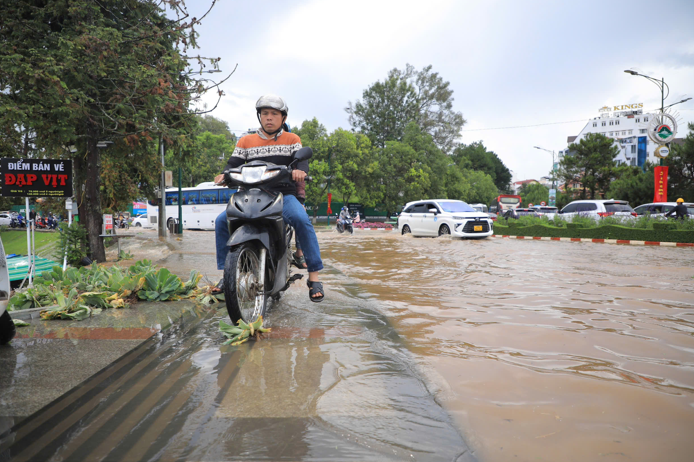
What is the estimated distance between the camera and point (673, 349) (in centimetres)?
368

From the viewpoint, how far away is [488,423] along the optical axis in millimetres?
2422

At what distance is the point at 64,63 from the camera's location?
814cm

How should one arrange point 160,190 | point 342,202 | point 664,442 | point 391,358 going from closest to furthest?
point 664,442 → point 391,358 → point 160,190 → point 342,202

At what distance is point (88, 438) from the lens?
2.24 meters

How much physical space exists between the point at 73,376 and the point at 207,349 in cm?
104

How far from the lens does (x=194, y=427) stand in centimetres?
237

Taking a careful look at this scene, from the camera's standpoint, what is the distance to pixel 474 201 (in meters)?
75.3

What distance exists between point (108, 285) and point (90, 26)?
18.6ft

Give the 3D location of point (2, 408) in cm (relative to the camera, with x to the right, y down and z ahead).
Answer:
(-177, 91, 249)

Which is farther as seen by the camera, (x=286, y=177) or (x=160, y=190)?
(x=160, y=190)

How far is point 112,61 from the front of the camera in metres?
8.94

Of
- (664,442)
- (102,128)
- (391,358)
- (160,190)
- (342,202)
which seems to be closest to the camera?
(664,442)

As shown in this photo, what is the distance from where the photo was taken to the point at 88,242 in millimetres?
10973

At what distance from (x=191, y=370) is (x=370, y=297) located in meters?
3.19

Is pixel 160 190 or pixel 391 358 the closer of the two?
pixel 391 358

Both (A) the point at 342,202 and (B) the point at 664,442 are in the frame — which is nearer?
(B) the point at 664,442

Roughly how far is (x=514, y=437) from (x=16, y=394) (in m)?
2.62

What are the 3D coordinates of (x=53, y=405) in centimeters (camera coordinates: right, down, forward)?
(-156, 93, 257)

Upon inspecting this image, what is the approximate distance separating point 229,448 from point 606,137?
45.9 metres

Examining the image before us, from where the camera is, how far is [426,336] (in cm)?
418

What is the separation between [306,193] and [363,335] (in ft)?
145

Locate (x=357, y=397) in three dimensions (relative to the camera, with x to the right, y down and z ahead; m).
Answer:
(0.06, 0.95, 2.76)
